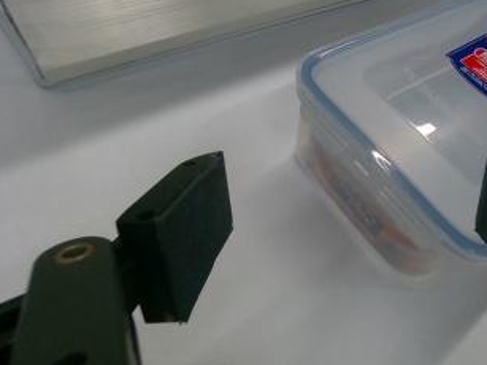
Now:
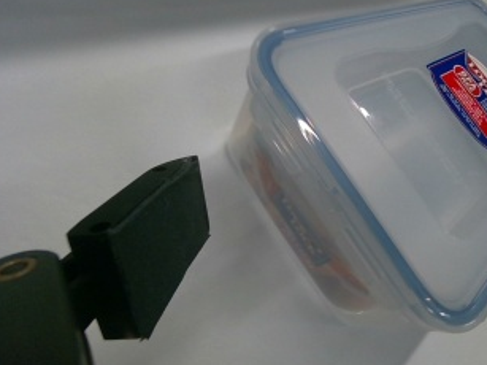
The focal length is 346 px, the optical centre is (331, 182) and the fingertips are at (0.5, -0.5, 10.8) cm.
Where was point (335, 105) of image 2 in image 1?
[365, 99]
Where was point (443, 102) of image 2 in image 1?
[465, 82]
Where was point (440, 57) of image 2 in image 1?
[460, 45]
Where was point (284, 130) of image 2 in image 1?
[326, 123]
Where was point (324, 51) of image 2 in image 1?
[353, 62]
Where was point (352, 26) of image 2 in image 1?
[377, 38]
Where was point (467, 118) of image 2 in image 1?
out of view
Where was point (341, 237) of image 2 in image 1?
[382, 198]
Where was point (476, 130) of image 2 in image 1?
out of view
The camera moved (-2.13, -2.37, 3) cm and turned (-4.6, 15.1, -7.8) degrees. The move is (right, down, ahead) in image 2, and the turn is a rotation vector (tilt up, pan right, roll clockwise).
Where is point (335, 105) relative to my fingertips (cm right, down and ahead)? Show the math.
Same point in image 1: (365, 99)
Lens distortion: small
With the camera's turn undone = (365, 99) rotated by (4.6, -15.1, 7.8) degrees = (286, 68)
Parallax in x = 286 - 335 = -49 px
Pixels from centre = 286 - 331 = -45 px
Depth = (focal length · move right - pixels from centre · move ahead) / parallax = (346 · (-2.13) - (-45) · 3) / (-49) = (-736.98 - (-135)) / (-49) = -601.98 / (-49) = 12.3 cm
Right of the camera = (x - centre x) · depth / focal length = (335 - 331) · 12.3 / 346 = 0.1 cm
Down from the camera = (y - centre y) · depth / focal length = (105 - 182) · 12.3 / 346 = -2.7 cm
Offset = (right, down, depth) - fingertips = (0.1, -2.7, 12.3) - (0.5, -0.5, 10.8) = (-0.4, -2.2, 1.5) cm
Is that point where the fingertips would close? no
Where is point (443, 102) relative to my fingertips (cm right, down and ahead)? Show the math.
Same point in image 1: (465, 82)
Lens distortion: small
With the camera's turn undone = (465, 82) rotated by (4.6, -15.1, 7.8) degrees = (383, 72)
Parallax in x = 383 - 443 = -60 px
Pixels from centre = 383 - 331 = 52 px
Depth = (focal length · move right - pixels from centre · move ahead) / parallax = (346 · (-2.13) - 52 · 3) / (-60) = (-736.98 - 156) / (-60) = -892.98 / (-60) = 14.9 cm
Right of the camera = (x - centre x) · depth / focal length = (443 - 331) · 14.9 / 346 = 4.8 cm
Down from the camera = (y - centre y) · depth / focal length = (102 - 182) · 14.9 / 346 = -3.4 cm
Offset = (right, down, depth) - fingertips = (4.8, -3.4, 14.9) - (0.5, -0.5, 10.8) = (4.3, -2.9, 4.1) cm
Is that point where the fingertips would close? no
